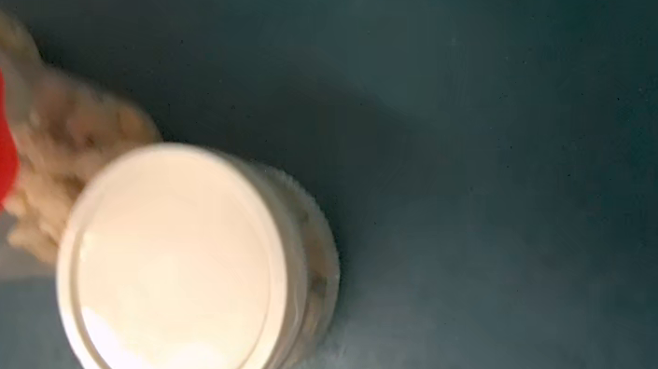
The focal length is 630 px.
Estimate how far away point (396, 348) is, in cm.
25.2
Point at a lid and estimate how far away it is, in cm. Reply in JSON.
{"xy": [179, 309], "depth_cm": 19.6}
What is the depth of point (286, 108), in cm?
26.7
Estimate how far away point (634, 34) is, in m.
0.226
